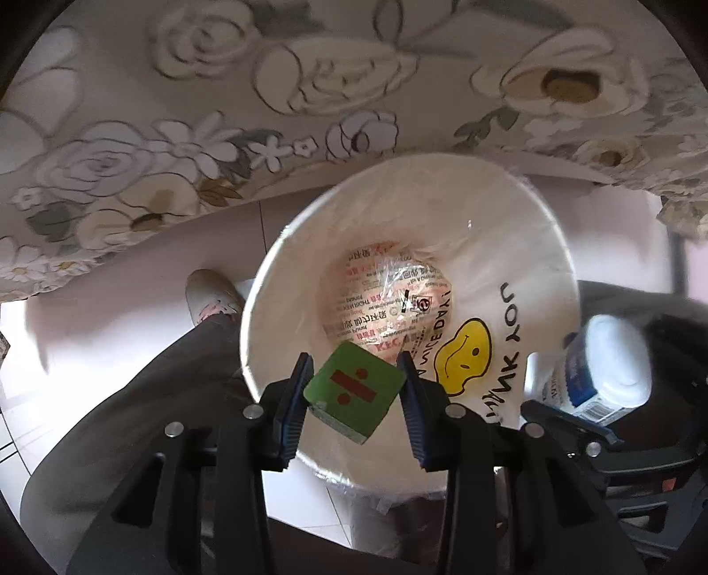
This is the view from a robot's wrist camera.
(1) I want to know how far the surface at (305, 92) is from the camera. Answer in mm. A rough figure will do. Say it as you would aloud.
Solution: Eighty-four millimetres.
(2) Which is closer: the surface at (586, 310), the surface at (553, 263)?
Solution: The surface at (553, 263).
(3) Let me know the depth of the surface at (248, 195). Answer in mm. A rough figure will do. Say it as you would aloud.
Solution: One hundred fifty-seven millimetres.
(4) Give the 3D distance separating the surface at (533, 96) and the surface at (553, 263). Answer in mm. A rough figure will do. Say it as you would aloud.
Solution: One hundred forty-five millimetres.
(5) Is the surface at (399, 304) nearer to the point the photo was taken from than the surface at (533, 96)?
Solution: No.
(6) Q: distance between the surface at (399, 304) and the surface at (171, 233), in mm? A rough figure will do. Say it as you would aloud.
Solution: Four hundred twenty millimetres.
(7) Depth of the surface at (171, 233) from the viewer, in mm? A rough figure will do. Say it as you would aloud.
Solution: Three hundred ninety-seven millimetres.
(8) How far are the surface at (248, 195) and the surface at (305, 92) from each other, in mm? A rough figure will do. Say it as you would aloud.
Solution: Eighty-nine millimetres.
